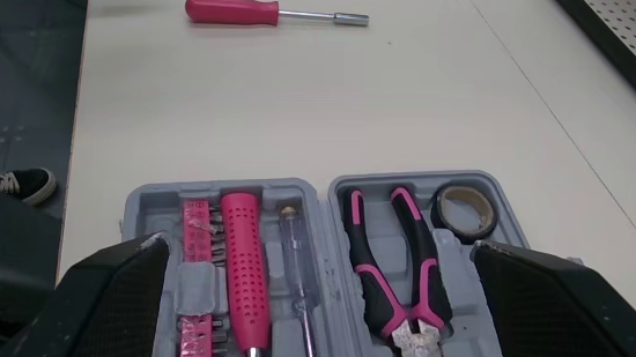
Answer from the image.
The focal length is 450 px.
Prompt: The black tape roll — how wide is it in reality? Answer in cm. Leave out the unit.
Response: 4.3

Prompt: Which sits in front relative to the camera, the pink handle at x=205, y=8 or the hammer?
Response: hammer

